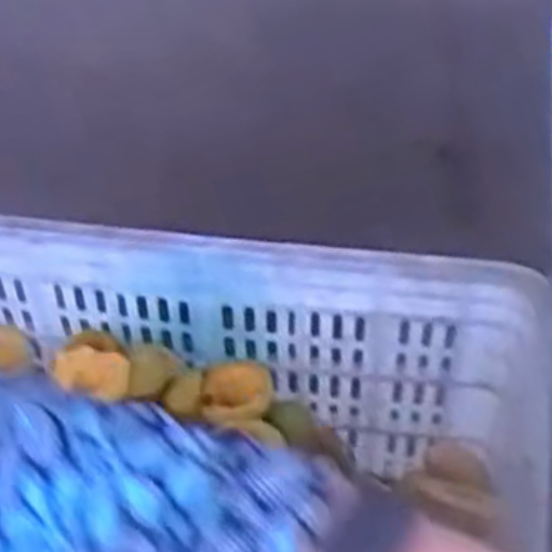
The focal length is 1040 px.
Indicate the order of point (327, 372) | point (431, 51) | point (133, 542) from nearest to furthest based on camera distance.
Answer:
point (133, 542) < point (327, 372) < point (431, 51)

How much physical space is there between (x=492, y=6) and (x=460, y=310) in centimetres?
85.6

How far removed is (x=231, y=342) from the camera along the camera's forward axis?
0.876 m

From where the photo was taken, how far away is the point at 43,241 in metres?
0.850

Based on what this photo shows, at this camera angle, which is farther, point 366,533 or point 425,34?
point 425,34

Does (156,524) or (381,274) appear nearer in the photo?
(156,524)

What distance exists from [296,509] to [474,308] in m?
0.507

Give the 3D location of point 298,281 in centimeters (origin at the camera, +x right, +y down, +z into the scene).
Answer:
(1.7, 0.5, 82.2)

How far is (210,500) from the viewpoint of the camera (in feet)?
1.042

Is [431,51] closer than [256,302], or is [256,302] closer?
[256,302]

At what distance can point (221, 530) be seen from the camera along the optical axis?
31.5cm

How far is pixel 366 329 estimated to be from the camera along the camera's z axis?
841 mm

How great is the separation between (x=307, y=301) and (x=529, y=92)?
78.7 cm

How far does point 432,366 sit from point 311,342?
10.1 centimetres

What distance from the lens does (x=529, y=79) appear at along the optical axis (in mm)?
1489

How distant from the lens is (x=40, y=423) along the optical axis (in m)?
0.318

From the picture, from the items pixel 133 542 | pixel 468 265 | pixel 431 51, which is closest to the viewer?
pixel 133 542

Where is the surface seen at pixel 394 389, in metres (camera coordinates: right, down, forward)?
(0.101, 0.097, 0.890)

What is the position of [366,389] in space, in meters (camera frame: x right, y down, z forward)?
(0.077, 0.098, 0.894)

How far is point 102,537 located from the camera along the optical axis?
1.015 feet

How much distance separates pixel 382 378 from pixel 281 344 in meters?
0.090

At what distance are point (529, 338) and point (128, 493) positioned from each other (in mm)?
537

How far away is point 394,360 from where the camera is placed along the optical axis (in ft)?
2.831
